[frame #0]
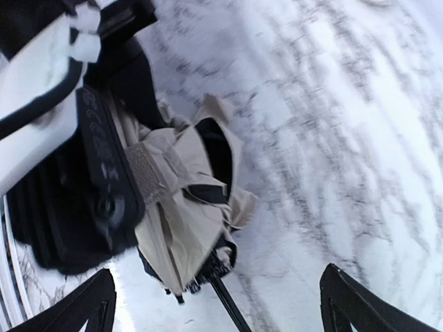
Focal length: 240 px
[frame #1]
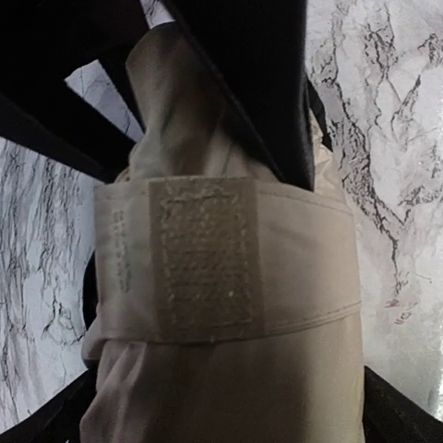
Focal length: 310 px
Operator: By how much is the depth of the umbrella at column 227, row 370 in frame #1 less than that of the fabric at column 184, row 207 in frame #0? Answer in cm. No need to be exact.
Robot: 5 cm
